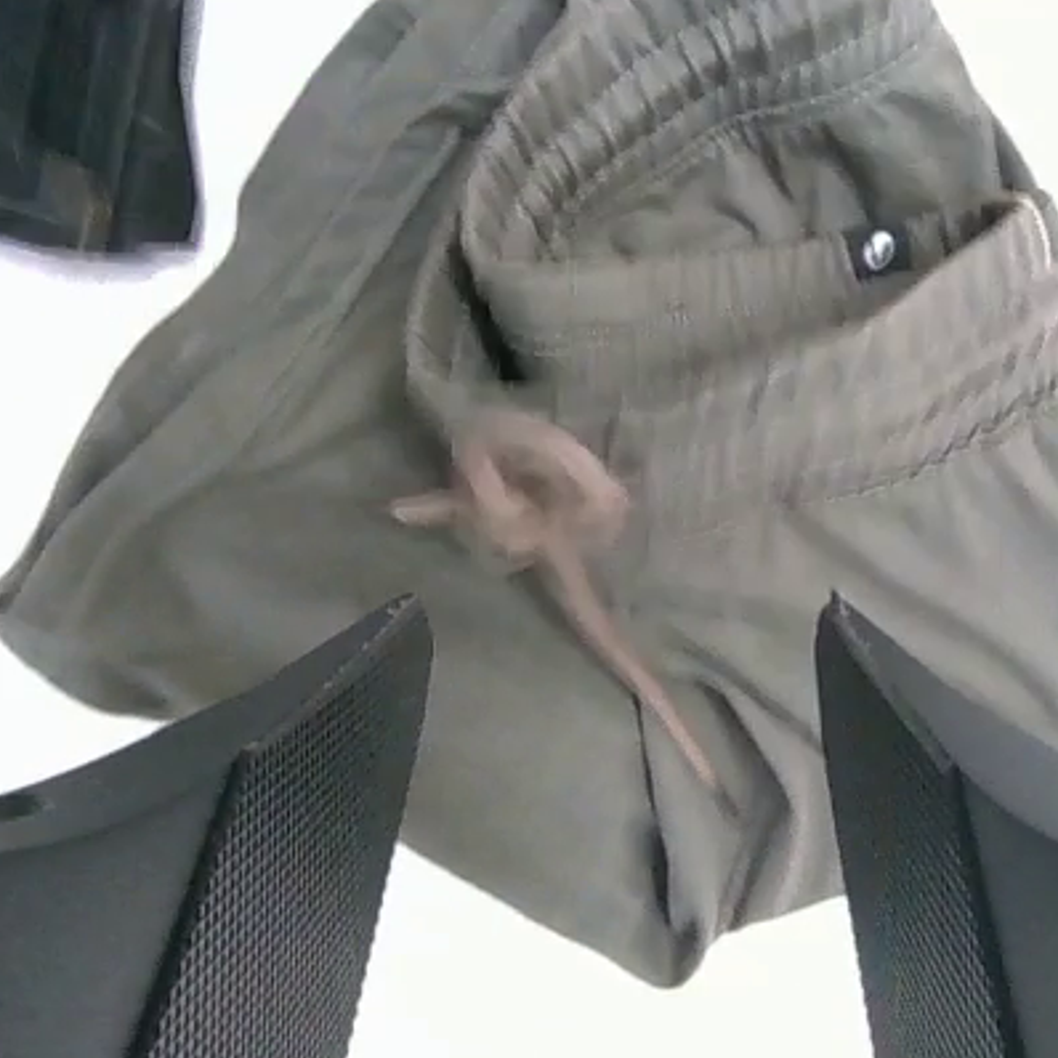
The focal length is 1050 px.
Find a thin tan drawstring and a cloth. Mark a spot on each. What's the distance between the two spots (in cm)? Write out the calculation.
Thin tan drawstring: at (535, 493), depth ≈ 26.9 cm
Cloth: at (700, 219), depth ≈ 29.4 cm
Offset across the image ≈ 8.9 cm
Depth offset = 29.4 - 26.9 = 2.5 cm
Straight-line distance = √(offset across the image² + depth offset²) = √(8.9² + 2.5²) = 9.2 cm
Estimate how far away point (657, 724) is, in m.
0.30
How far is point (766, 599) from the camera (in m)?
0.28
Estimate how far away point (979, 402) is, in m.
0.26
